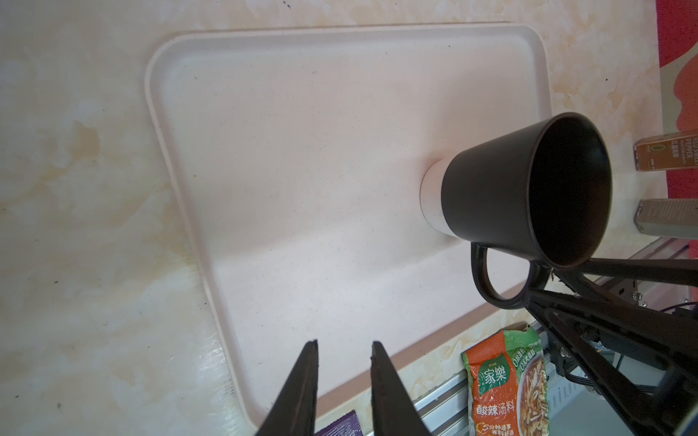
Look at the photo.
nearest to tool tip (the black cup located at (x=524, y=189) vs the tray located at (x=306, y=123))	The black cup
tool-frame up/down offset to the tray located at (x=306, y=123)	Up by 6.1 cm
